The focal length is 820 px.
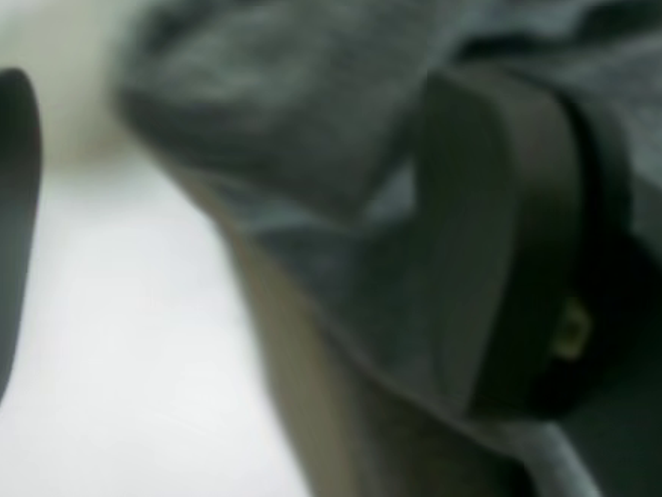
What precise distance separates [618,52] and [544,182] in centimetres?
8.1

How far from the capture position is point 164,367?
135 mm

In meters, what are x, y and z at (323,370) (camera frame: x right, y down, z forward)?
(-0.002, 0.021, 0.148)

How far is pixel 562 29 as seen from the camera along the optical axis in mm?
143

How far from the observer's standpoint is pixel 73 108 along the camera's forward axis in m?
0.120

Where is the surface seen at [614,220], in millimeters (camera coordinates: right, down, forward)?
(26, -3, 81)

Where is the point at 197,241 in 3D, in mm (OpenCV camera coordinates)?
(-22, -1, 135)

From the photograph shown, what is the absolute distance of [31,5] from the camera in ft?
0.379

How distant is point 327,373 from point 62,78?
68mm

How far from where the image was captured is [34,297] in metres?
0.122

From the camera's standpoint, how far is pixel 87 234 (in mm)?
125

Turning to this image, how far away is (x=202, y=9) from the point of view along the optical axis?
0.388 ft

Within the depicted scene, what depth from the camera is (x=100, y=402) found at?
0.425ft

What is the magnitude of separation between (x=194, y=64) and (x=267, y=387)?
60mm

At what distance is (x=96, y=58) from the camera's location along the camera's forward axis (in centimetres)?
12.1
